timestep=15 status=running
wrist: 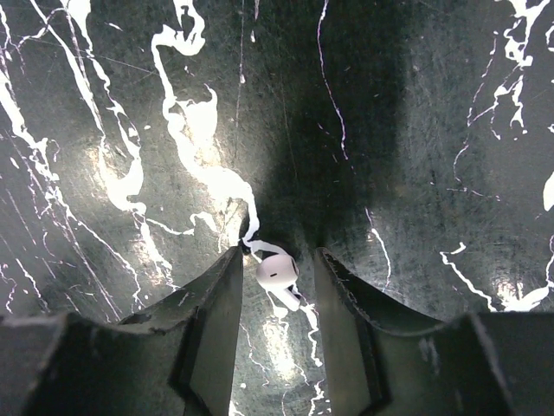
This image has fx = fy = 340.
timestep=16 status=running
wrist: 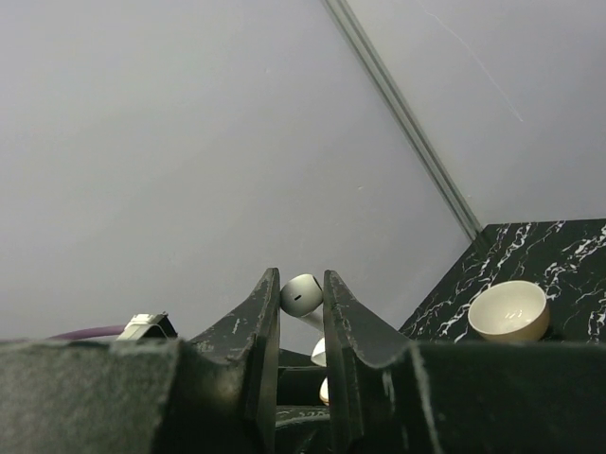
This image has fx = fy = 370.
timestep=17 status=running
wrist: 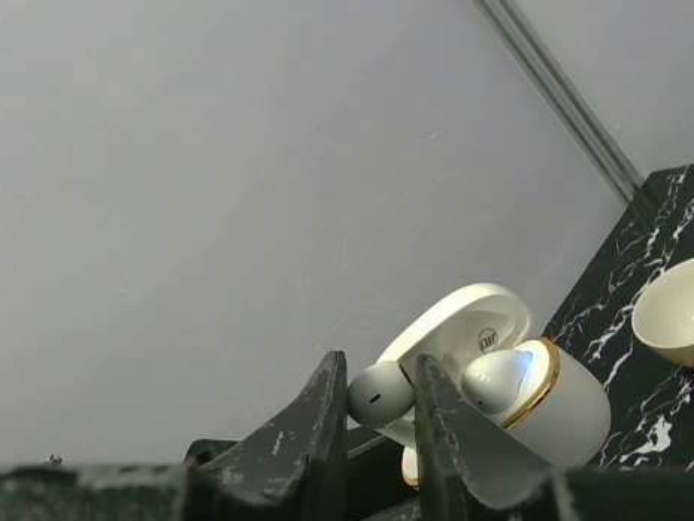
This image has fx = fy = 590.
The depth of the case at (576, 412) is 12.9 centimetres.
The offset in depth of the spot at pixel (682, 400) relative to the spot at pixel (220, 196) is -14.0 centimetres.
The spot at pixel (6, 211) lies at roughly 57.8 centimetres from the camera.
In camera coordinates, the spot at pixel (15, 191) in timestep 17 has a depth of 58.1 centimetres.
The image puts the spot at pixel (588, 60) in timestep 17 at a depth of 76.5 centimetres.
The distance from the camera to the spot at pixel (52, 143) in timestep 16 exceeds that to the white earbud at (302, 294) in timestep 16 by 43.2 centimetres.
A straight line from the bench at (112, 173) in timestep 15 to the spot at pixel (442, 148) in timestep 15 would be 13.5 centimetres long.
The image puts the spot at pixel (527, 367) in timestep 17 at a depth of 13.1 centimetres.
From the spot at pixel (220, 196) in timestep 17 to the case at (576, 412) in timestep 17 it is 56.3 centimetres.
